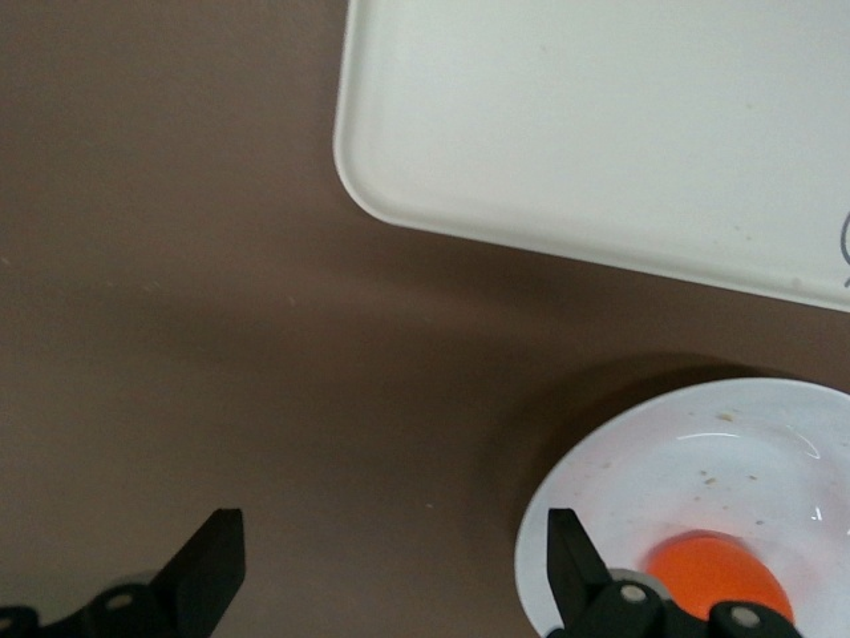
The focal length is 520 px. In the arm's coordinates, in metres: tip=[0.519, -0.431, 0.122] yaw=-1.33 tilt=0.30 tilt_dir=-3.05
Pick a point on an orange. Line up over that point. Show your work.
Orange: at (704, 568)
Going straight down, the gripper lands at: (420, 349)
Offset right in the image ~ 0.164 m
Offset up in the image ~ -0.127 m
Image right, in the arm's axes = (cos(yaw), sin(yaw)) = (cos(-1.33), sin(-1.33)) = (0.238, -0.971)
Image up, in the arm's axes = (-sin(yaw), cos(yaw)) = (0.971, 0.238)
Move = offset right * image right + offset up * image up = 0.164 * (0.238, -0.971) + (-0.127) * (0.971, 0.238) = (-0.084, -0.189) m
Goal = tip + move = (0.519, -0.431) + (-0.084, -0.189) = (0.435, -0.620) m
Length of the move = sqrt((-0.084)**2 + (-0.189)**2) = 0.207 m
Already lined up (within 0.02 m)? 0.207 >= 0.02, so no
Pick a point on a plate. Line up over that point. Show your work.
Plate: at (739, 457)
Going straight down, the gripper lands at: (420, 349)
Offset right in the image ~ 0.180 m
Offset up in the image ~ -0.064 m
Image right, in the arm's axes = (cos(yaw), sin(yaw)) = (cos(-1.33), sin(-1.33)) = (0.238, -0.971)
Image up, in the arm's axes = (-sin(yaw), cos(yaw)) = (0.971, 0.238)
Move = offset right * image right + offset up * image up = 0.180 * (0.238, -0.971) + (-0.064) * (0.971, 0.238) = (-0.019, -0.190) m
Goal = tip + move = (0.519, -0.431) + (-0.019, -0.190) = (0.500, -0.621) m
Length of the move = sqrt((-0.019)**2 + (-0.190)**2) = 0.191 m
Already lined up (within 0.02 m)? 0.191 >= 0.02, so no
